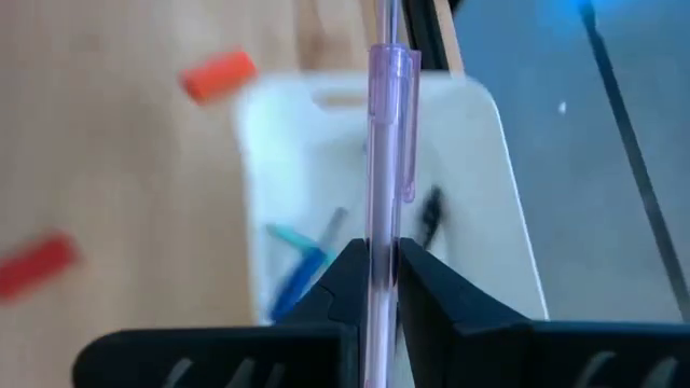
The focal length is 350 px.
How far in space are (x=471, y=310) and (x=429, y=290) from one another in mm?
10

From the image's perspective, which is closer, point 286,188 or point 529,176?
point 286,188

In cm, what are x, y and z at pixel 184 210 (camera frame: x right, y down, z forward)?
(-10.8, 1.1, 22.7)

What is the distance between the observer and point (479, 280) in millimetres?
229

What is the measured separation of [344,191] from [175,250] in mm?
117

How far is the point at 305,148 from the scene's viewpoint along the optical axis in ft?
0.83

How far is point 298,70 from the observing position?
271 millimetres

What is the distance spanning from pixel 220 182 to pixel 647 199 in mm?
1704

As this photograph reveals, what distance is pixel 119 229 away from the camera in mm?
216

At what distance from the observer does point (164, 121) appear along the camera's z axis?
9.45 inches

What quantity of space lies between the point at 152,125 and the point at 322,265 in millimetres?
151

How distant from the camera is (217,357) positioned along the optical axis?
0.04m

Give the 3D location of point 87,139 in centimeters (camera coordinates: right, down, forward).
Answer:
(-17.2, -3.6, 22.7)

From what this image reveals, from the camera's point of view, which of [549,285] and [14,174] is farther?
[549,285]

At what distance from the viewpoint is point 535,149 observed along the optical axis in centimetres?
133.5

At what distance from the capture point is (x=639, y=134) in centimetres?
145.6

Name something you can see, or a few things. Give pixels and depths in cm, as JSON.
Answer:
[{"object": "translucent purple pen", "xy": [386, 139], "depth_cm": 10.9}]

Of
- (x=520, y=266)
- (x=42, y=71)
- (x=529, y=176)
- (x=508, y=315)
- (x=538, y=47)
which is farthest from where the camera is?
(x=538, y=47)
